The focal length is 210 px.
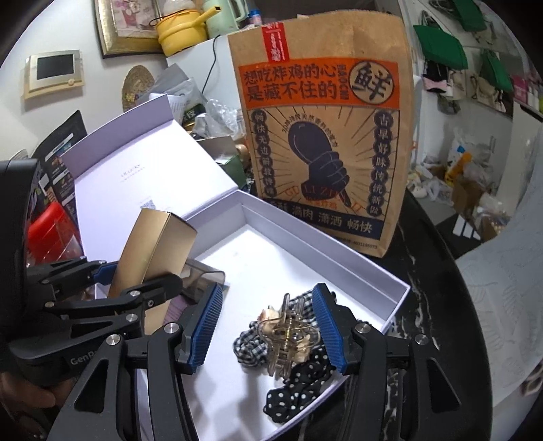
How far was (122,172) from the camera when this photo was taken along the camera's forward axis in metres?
0.254

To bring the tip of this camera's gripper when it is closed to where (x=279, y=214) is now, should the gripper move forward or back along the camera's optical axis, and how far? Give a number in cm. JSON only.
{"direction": "forward", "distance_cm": 8.3}

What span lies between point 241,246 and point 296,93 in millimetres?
185

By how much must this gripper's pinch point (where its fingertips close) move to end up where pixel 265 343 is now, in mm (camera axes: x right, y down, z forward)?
(-3, 45, 8)

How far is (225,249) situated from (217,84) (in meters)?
0.848

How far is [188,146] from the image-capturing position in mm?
287

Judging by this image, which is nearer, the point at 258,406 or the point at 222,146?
the point at 258,406

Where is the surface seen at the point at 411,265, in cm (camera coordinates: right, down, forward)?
(15.8, 3.7, 18.8)

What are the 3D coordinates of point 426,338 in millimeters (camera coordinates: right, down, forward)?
(68, 45, 61)

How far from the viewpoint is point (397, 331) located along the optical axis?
0.469ft

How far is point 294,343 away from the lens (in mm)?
119

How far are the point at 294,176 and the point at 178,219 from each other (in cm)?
11.9

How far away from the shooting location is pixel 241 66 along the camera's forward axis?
0.145 metres

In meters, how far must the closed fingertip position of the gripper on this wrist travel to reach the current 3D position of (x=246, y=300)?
0.082

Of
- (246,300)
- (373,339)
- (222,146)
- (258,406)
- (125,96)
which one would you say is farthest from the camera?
(125,96)

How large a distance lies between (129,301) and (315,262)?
16.4 cm

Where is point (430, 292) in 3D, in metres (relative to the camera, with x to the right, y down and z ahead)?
(0.165, 0.062, 0.158)

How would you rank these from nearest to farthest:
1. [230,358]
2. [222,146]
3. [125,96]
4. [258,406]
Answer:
1. [258,406]
2. [230,358]
3. [222,146]
4. [125,96]

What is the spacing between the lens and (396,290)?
0.125 m

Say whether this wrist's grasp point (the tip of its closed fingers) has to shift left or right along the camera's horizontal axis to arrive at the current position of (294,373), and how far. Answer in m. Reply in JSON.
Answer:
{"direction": "right", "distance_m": 0.018}

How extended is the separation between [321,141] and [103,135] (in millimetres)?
348

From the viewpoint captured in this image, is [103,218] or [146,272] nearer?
[146,272]

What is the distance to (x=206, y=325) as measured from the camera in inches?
3.46

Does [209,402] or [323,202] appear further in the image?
[323,202]

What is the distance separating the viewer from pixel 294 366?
0.125 metres

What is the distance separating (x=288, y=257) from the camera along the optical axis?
0.758ft

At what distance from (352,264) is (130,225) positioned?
24.7 cm
